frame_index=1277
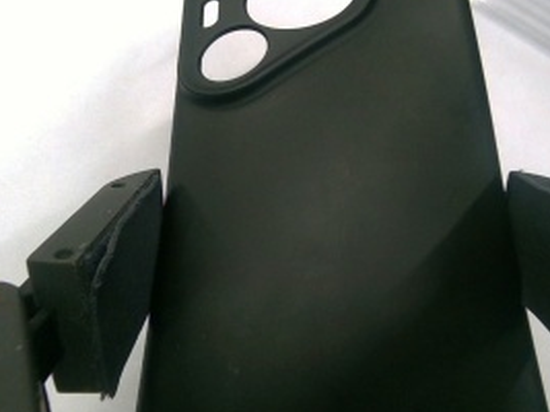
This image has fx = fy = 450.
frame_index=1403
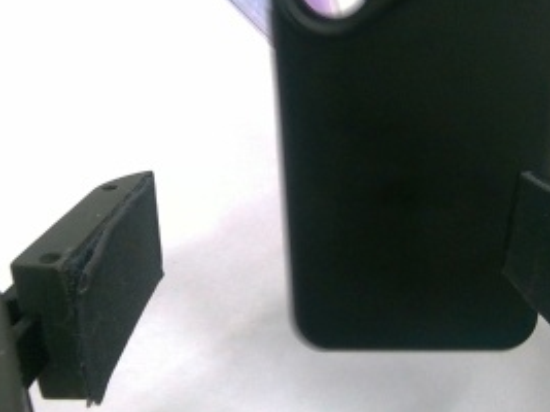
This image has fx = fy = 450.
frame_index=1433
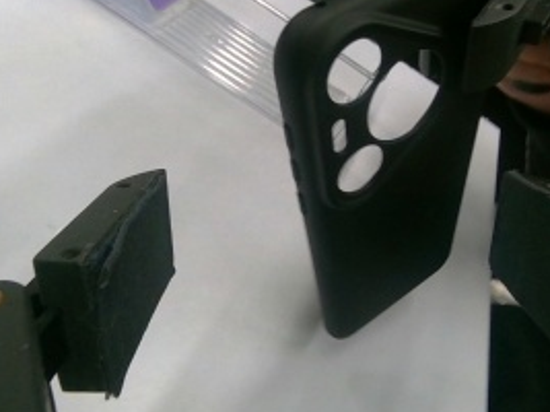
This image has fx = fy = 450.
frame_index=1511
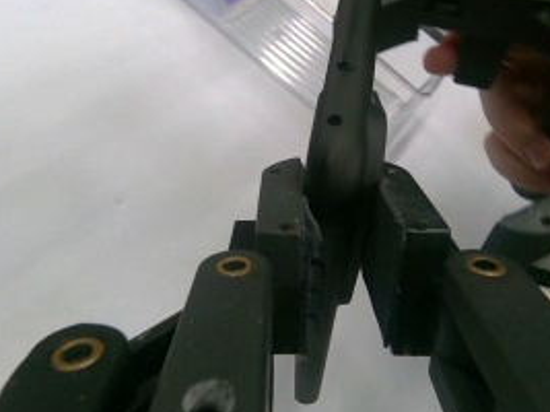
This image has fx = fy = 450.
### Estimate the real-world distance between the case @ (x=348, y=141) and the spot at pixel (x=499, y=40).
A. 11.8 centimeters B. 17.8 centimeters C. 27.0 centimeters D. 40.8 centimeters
A

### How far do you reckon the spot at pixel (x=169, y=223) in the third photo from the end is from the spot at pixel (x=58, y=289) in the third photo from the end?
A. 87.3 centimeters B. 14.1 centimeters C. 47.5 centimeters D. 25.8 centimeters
B

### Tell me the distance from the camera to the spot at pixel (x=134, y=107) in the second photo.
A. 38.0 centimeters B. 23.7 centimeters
B

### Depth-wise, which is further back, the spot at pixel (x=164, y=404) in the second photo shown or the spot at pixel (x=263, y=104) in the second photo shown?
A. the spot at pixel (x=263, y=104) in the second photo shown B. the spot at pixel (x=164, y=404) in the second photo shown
A

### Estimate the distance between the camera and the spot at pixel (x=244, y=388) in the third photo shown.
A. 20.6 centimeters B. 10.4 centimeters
A

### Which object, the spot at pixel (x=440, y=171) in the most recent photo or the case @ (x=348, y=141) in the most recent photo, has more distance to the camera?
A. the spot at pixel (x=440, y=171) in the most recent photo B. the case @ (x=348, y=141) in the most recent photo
A

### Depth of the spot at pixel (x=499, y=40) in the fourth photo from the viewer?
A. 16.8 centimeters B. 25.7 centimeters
A

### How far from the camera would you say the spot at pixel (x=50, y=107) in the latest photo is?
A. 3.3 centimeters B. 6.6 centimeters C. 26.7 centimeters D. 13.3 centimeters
C

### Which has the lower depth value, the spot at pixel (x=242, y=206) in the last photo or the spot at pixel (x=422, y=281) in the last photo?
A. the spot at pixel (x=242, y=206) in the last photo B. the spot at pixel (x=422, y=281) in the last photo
B

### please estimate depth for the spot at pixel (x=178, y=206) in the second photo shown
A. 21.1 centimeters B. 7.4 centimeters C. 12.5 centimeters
A

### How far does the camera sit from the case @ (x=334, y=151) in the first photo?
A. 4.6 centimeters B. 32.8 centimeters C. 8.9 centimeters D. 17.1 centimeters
C

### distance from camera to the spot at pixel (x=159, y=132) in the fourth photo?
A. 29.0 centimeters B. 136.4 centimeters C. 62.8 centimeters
A

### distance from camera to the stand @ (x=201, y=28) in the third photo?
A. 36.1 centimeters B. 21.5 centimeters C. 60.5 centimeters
A

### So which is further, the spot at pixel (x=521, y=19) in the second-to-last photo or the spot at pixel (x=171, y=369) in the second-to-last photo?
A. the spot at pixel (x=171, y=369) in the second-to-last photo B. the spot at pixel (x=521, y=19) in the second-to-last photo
A

